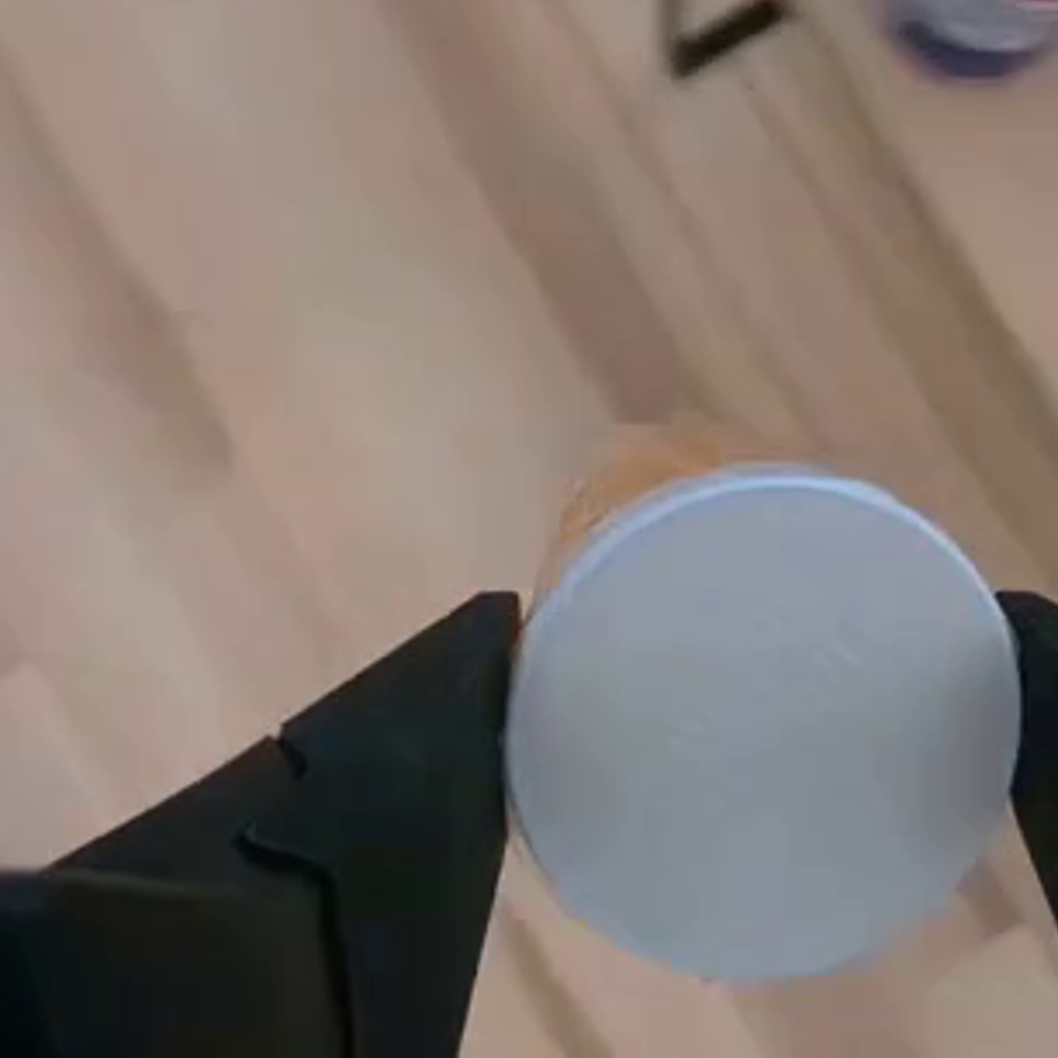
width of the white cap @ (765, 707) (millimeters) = 42
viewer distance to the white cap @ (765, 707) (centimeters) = 9.0
